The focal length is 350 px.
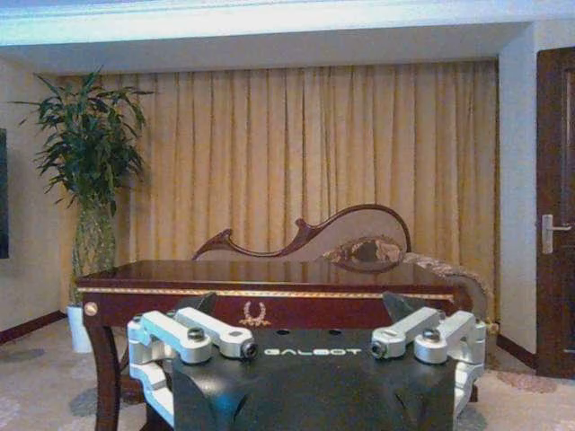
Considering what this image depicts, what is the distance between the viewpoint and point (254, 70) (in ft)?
10.565

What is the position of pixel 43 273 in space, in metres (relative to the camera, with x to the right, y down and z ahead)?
(-2.208, 0.510, 3.197)

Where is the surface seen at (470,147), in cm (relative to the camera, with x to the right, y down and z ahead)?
(164.5, -62.2, 308.6)

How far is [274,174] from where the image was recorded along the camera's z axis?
320.7cm

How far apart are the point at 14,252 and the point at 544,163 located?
13.034ft

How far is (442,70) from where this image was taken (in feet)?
10.188

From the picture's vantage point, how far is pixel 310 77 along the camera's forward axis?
3149 millimetres

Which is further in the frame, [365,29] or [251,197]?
[251,197]

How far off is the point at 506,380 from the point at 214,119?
2.981m

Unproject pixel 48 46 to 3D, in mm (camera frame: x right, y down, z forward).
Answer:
(-1757, -1286, 2601)

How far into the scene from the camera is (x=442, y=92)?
3.105 meters

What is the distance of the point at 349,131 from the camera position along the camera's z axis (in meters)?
3.179

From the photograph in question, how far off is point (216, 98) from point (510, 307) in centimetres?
296.1

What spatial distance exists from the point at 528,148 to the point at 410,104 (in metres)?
1.116

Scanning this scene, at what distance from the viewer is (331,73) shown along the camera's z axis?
318.9 centimetres

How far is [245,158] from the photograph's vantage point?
322.6cm

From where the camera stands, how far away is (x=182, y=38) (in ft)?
8.142

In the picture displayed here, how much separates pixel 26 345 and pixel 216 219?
179.2cm

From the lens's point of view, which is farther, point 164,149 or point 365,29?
point 164,149

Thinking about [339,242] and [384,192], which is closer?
[339,242]

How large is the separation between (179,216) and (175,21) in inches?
64.10
